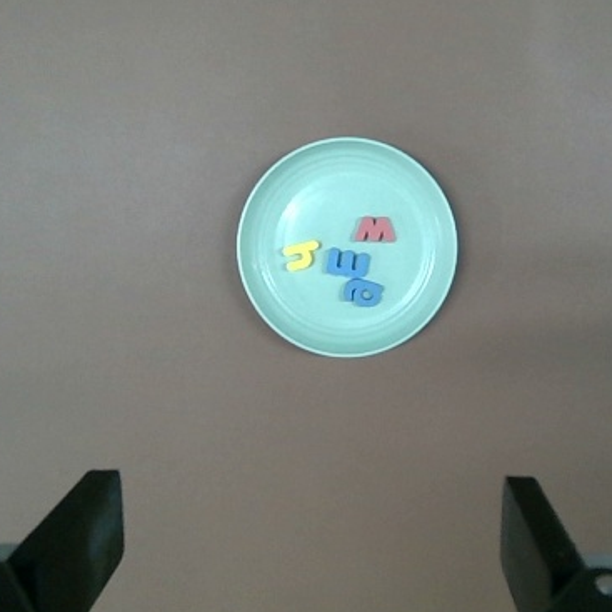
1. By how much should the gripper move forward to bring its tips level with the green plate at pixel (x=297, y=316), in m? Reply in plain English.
Along the tool axis, the green plate at pixel (x=297, y=316) sits beyond the tool tip by 0.443 m.
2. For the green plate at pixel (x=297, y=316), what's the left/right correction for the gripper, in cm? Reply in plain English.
The lateral move that lines the hand up with the green plate at pixel (x=297, y=316) is 4.3 cm left.
